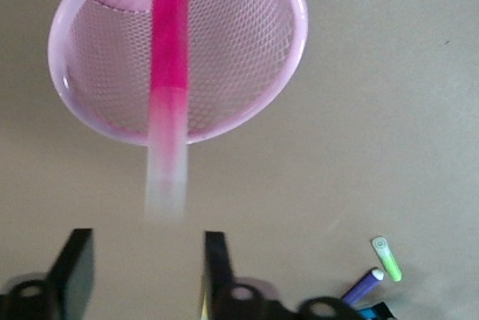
Question: State the lateral offset of the pink marker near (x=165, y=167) with respect to the gripper tips.
Answer: 0.7 cm to the right.

Question: Give the vertical distance between the gripper's pointing direction and the pink marker in the hand-mounted camera view.
Answer: 4.3 cm up.

Question: Say the depth of the pink marker.
Answer: 14.6 cm.

